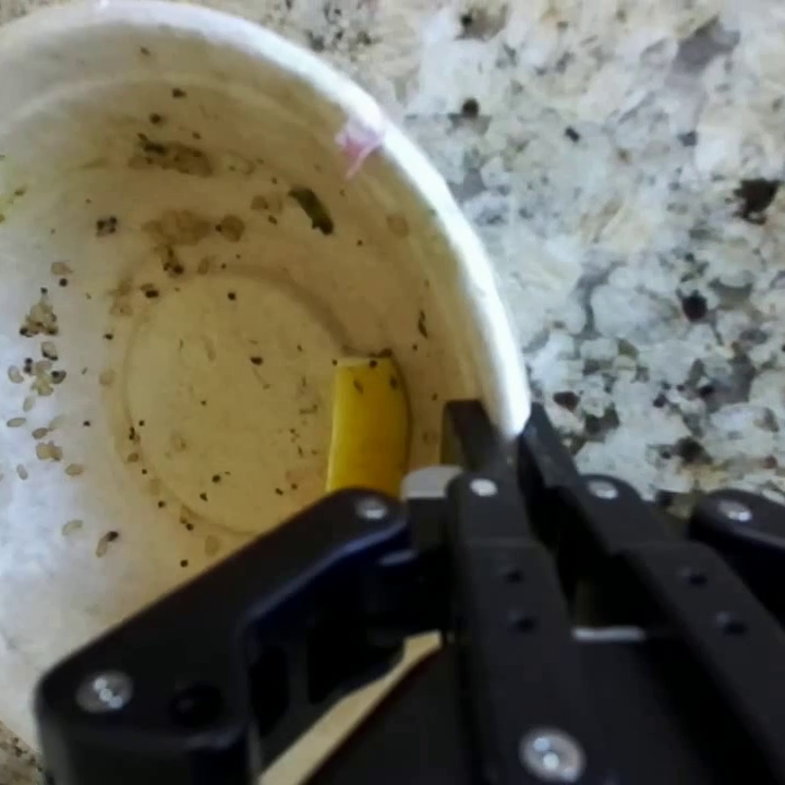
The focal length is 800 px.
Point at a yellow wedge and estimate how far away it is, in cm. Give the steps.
Pixel: (365, 430)
Opposite edges: (332, 421), (410, 426)
Apparent span = sqrt((410 - 332)^2 + (426 - 421)^2) = 78 px
Physical span ≈ 2.1 cm
Depth = focal length * physical span / apparent span = 800 * 2.1 / 78 = 21.5 cm
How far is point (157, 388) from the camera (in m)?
0.253
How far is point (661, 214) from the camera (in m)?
0.198
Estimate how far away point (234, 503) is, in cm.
25.2
